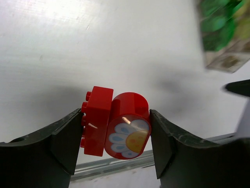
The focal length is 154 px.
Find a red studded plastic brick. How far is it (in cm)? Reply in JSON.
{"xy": [95, 121], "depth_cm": 12.8}
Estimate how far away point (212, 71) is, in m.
0.402
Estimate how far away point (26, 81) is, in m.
0.222
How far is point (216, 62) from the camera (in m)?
0.373
